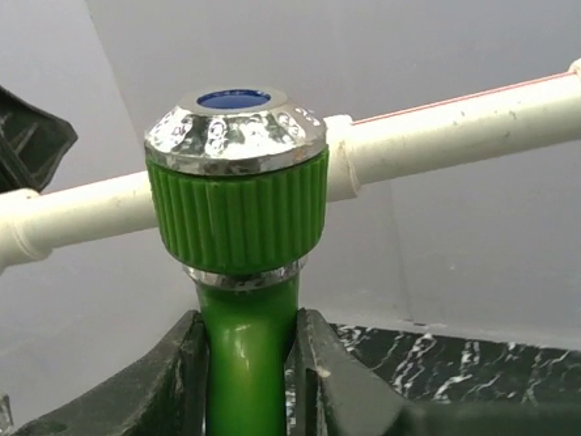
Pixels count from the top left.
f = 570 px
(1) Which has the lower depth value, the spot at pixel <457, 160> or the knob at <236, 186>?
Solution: The knob at <236, 186>.
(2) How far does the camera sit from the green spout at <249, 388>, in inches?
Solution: About 4.7 in from the camera.
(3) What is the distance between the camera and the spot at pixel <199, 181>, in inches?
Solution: Estimated at 4.3 in.
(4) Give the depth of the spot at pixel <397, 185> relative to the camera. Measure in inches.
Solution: Approximately 27.2 in.
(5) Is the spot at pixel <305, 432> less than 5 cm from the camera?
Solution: no
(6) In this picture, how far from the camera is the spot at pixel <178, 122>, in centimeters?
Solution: Maybe 11.5 cm.
